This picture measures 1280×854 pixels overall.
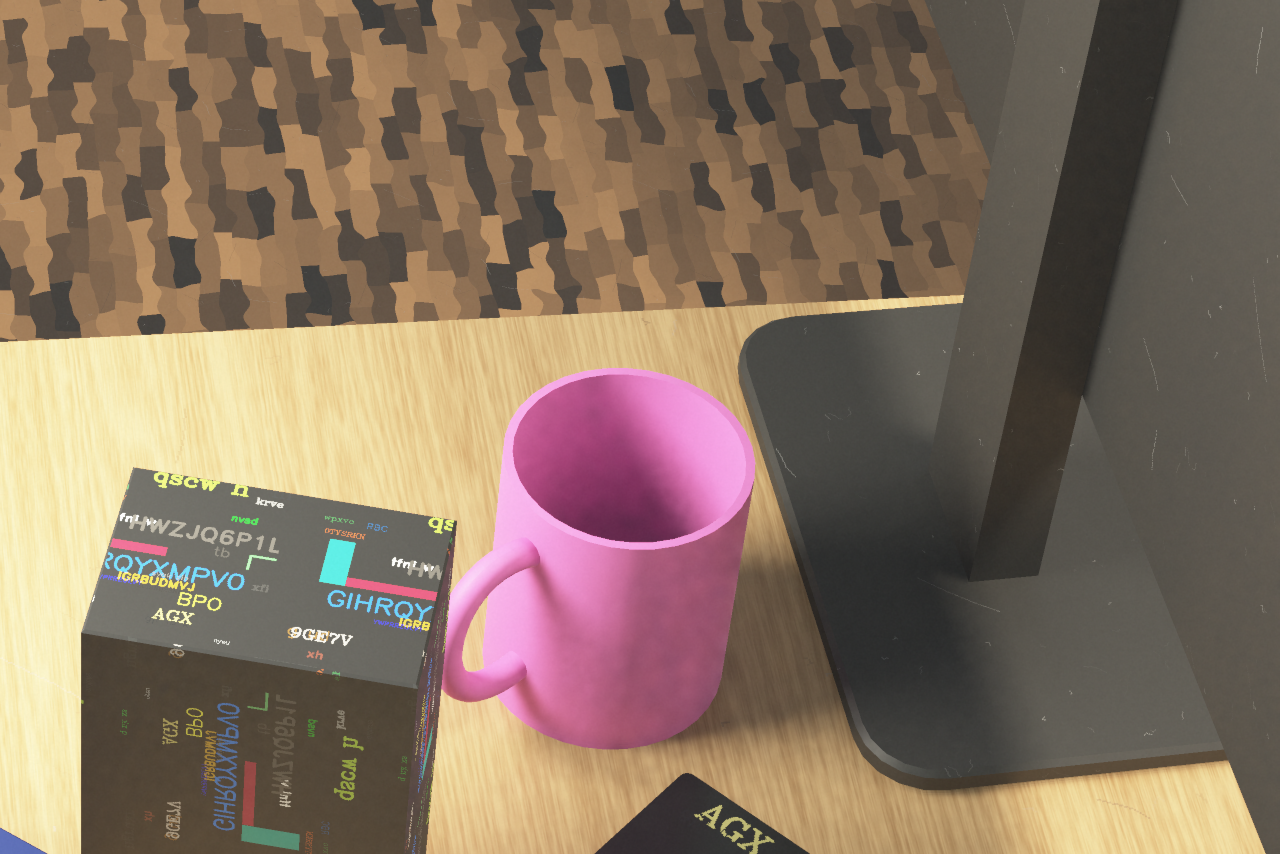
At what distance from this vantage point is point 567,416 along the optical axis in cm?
135.6

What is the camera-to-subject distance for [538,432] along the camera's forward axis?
1.350 m

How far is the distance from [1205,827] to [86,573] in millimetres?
384

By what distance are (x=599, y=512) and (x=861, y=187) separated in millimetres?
1561

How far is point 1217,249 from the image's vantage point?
1.232 m

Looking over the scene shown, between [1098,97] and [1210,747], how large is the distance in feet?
0.792

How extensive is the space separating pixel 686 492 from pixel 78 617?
20.8 cm

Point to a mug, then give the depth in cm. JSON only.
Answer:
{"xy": [597, 601], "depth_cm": 131.3}

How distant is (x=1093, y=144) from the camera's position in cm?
128.0

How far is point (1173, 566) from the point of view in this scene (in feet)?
4.243

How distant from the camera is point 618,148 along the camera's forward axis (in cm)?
293.9

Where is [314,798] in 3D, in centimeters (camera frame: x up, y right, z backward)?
(-10.6, -9.3, -118.5)

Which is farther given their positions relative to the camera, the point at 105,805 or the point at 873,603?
the point at 873,603

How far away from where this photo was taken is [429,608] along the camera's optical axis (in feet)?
3.825

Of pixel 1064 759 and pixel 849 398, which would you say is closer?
pixel 1064 759

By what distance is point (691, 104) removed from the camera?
9.779 feet

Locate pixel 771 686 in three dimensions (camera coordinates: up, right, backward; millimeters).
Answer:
(-87, 44, -1390)

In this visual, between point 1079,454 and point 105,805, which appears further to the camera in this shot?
point 1079,454
